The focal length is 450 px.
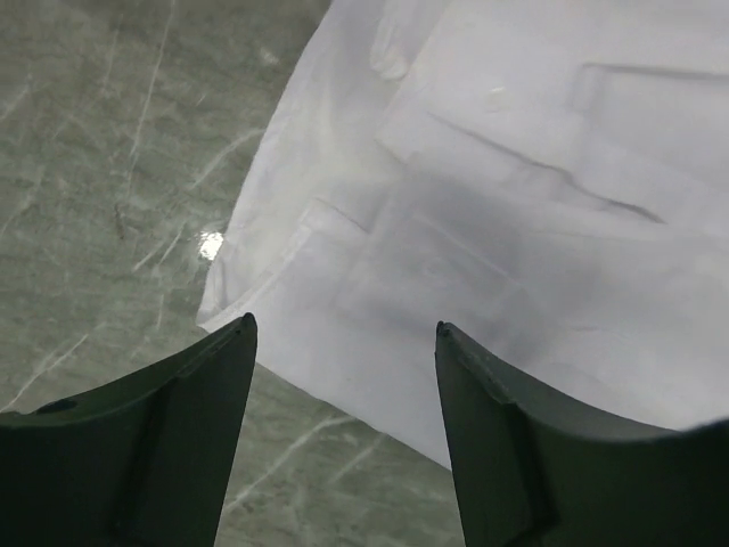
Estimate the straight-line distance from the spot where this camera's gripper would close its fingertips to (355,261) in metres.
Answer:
0.08

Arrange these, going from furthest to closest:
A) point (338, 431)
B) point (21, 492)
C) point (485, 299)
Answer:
point (338, 431), point (485, 299), point (21, 492)

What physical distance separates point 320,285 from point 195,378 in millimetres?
135

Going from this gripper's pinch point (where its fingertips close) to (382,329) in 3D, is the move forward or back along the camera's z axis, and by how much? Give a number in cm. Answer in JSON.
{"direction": "forward", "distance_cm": 8.4}

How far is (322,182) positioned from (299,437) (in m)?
0.14

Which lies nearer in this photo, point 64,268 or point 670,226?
point 670,226

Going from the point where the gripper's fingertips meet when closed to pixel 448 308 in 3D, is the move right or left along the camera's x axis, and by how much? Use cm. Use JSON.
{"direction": "right", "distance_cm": 5.0}

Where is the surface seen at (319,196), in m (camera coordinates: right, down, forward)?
(-0.021, -0.039, 0.220)

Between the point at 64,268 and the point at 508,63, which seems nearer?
the point at 508,63

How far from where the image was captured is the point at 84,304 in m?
0.24

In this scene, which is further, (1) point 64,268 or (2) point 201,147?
(1) point 64,268

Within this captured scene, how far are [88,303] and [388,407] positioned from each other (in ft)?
0.57

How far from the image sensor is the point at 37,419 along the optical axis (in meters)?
0.06

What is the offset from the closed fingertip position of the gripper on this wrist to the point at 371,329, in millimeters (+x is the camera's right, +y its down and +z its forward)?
(11, 10, 85)

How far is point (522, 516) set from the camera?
7.1 centimetres

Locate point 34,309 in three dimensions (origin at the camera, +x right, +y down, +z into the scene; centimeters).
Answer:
(-18.3, 1.8, 24.6)

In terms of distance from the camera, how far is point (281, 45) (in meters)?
0.21

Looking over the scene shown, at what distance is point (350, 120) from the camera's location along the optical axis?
0.21m

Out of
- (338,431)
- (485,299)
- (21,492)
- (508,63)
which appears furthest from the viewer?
(338,431)

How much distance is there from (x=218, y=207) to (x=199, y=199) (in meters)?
0.01

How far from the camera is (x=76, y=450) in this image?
0.191ft

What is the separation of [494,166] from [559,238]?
4.8cm

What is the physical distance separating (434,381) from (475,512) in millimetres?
140

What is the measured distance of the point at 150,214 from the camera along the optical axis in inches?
9.01

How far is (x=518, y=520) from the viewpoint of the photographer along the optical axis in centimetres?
7.2

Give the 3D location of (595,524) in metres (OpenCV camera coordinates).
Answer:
(0.029, 0.031, 0.055)

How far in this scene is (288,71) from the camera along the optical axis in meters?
0.21
